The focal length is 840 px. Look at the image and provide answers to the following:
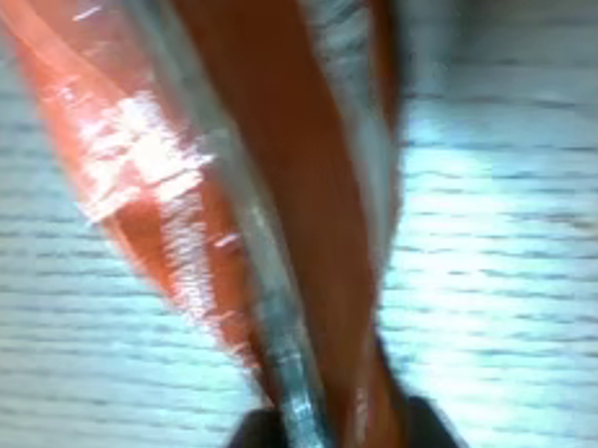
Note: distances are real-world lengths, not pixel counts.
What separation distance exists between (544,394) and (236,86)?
0.086 metres

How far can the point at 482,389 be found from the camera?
0.458ft

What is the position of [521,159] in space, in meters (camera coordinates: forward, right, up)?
(0.114, 0.030, 0.009)

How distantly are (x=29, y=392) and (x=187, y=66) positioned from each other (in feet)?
0.328

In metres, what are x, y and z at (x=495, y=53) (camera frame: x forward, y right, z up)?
(0.105, 0.025, 0.022)

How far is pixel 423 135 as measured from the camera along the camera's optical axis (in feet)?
0.373

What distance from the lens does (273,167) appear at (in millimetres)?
82

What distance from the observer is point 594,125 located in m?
0.109

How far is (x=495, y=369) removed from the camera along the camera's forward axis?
13.7cm

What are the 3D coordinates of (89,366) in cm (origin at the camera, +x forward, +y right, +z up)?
(15.0, -3.7, -2.5)

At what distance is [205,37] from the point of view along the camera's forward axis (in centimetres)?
7.7

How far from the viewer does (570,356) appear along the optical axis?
133 mm

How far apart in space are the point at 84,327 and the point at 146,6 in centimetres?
8.3

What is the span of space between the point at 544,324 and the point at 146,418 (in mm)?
73

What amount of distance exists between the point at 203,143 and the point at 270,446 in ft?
0.100

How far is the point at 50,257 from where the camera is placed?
5.39 inches

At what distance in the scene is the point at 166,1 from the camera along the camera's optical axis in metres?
0.074
